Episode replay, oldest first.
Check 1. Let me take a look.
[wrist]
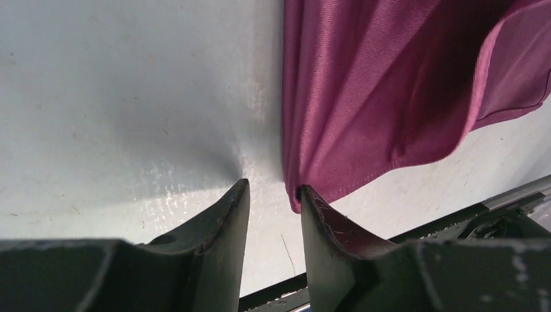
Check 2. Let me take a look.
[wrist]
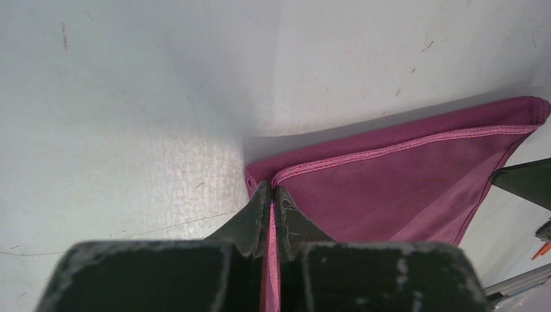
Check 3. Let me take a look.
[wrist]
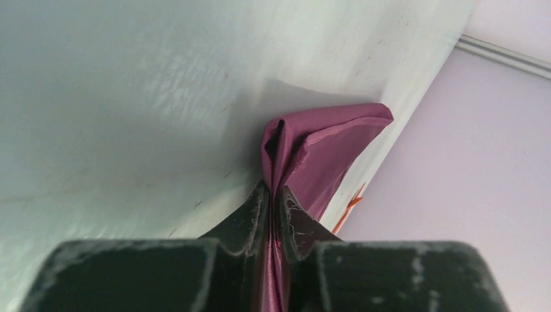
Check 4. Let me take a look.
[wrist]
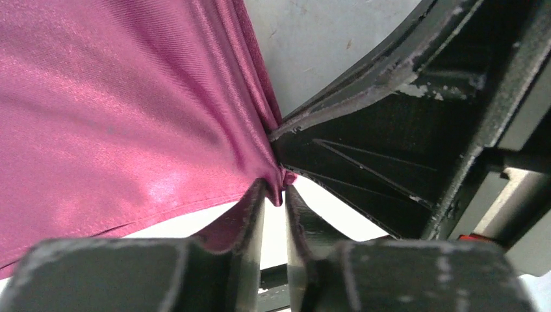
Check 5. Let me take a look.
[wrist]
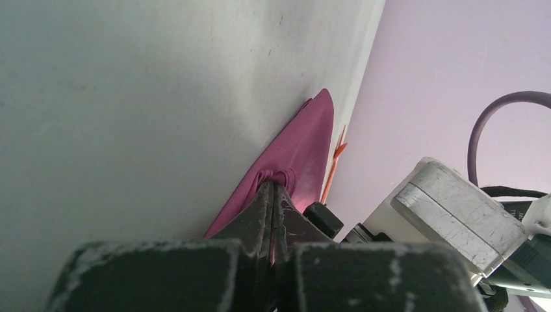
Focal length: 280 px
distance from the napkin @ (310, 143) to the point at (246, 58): 4.2 inches.
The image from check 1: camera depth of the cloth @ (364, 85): 5.6 inches.
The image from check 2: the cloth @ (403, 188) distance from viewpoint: 8.9 inches.
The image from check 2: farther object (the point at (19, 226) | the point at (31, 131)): The point at (19, 226).
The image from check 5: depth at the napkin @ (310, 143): 7.7 inches.
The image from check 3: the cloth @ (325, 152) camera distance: 8.3 inches.
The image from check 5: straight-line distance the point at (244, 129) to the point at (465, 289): 3.7 inches.
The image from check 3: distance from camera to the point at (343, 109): 7.8 inches.
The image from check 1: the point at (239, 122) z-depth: 5.1 inches.
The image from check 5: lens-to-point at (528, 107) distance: 24.7 inches.
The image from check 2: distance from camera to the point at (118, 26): 4.1 inches.
